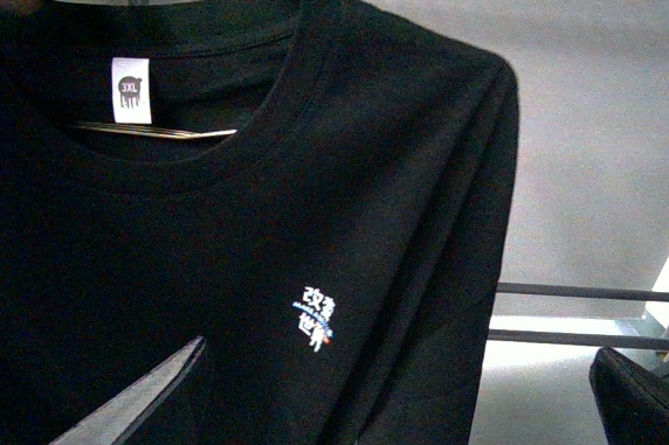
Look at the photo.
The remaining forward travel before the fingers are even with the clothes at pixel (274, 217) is 16.3 centimeters.
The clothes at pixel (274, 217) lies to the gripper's left.
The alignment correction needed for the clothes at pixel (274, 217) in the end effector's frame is 5.4 centimeters to the left and 3.5 centimeters down.
